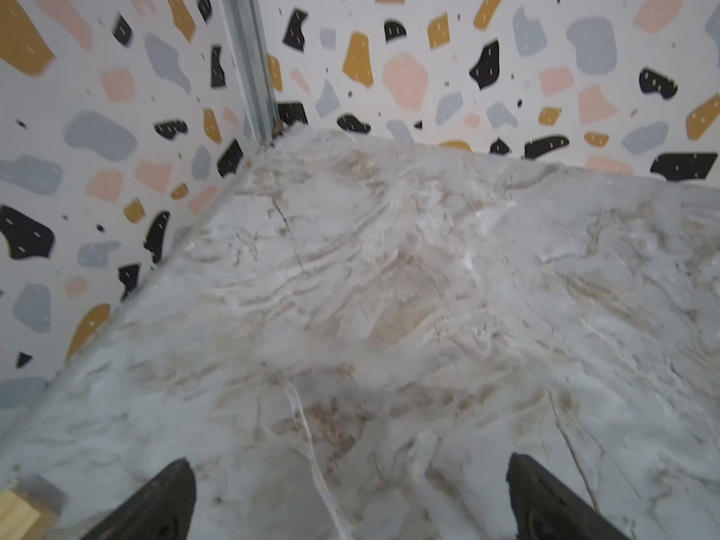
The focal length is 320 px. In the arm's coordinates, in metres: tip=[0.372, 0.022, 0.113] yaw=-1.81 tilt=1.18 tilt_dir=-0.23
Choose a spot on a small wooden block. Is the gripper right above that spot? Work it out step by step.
Small wooden block: at (3, 530)
Spot straight below the gripper: (352, 532)
Offset right in the image ≈ -0.186 m
Offset up in the image ≈ 0.001 m
Image right, in the arm's axes = (cos(yaw), sin(yaw)) = (cos(-1.81), sin(-1.81)) = (-0.237, -0.972)
Image up, in the arm's axes = (-sin(yaw), cos(yaw)) = (0.972, -0.237)
Move = offset right * image right + offset up * image up = -0.186 * (-0.237, -0.972) + 0.001 * (0.972, -0.237) = (0.045, 0.181) m
Target = tip + move = (0.372, 0.022) + (0.045, 0.181) = (0.417, 0.203) m
Length of the move = sqrt(0.045^2 + 0.181^2) = 0.187 m
Lined up (within 0.02 m)? 0.187 >= 0.02, so no
